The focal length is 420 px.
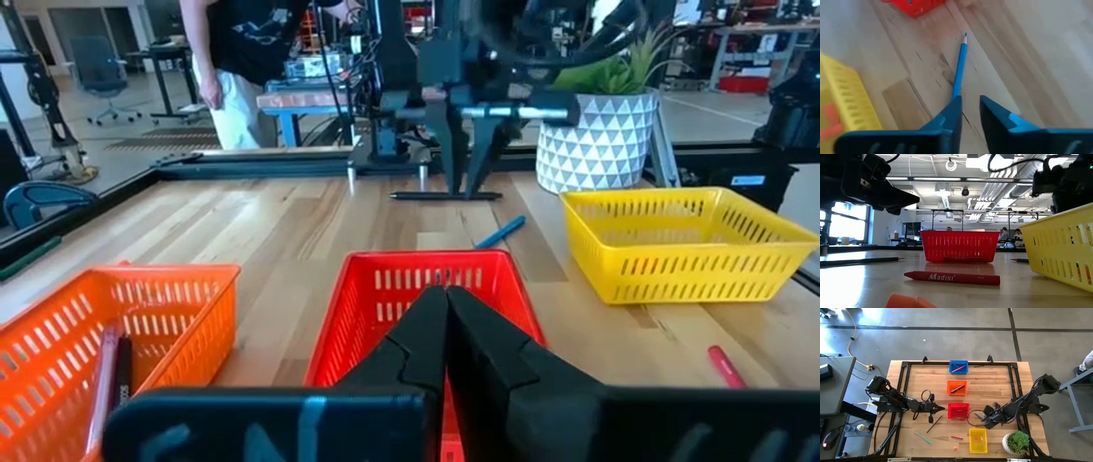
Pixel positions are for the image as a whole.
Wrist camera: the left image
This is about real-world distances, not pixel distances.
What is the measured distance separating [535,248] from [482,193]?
13.9 centimetres

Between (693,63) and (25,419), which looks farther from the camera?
(693,63)

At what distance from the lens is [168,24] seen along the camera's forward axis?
4744mm

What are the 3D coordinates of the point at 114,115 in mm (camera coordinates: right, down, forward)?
(-3357, -1347, 4623)

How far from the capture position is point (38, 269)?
0.403 m

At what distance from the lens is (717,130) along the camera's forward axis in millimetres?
3278

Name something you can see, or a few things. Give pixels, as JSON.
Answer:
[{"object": "red bin", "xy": [419, 284]}]

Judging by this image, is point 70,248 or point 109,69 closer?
point 70,248

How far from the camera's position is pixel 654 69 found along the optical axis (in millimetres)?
480

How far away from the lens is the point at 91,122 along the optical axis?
4.535 metres

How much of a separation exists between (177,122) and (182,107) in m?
0.203

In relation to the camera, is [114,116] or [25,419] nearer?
[25,419]

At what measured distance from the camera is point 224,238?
451mm

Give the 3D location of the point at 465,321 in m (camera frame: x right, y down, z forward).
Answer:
(0.010, 0.017, 0.082)

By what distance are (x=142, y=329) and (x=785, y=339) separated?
0.446 metres

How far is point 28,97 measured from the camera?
3.462m

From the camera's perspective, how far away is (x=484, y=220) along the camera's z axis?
0.470m

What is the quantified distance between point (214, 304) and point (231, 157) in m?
0.523
